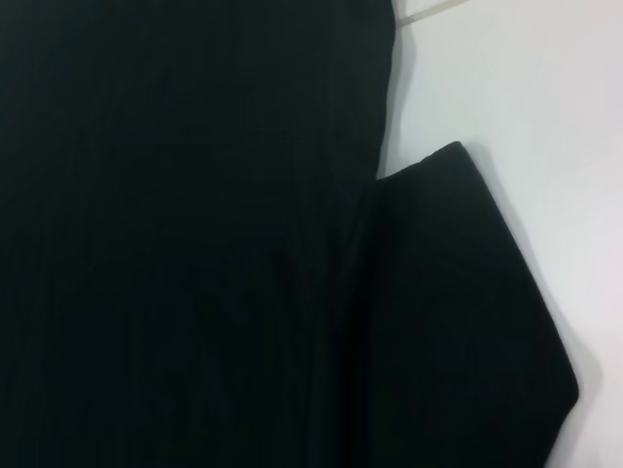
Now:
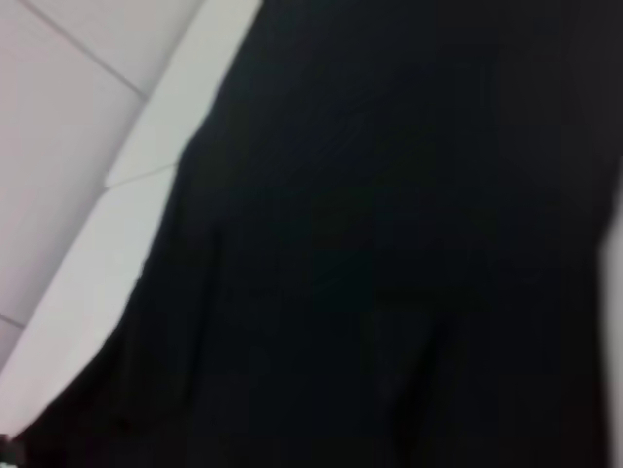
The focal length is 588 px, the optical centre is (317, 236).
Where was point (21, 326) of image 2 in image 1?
out of view
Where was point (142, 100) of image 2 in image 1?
out of view
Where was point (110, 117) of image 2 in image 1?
out of view
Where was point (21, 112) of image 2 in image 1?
out of view
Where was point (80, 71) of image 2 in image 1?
out of view
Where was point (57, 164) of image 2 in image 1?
out of view
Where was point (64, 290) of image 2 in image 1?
out of view
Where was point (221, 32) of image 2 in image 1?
out of view
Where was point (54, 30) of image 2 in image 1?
out of view
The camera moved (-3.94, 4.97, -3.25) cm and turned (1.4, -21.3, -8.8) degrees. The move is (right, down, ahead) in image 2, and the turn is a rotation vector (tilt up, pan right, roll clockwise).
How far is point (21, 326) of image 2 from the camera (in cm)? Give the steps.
Same point in image 1: out of view, so can't triangulate
Depth ~ 85.4 cm
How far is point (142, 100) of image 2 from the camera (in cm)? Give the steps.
Same point in image 1: out of view, so can't triangulate
Depth ~ 96.5 cm
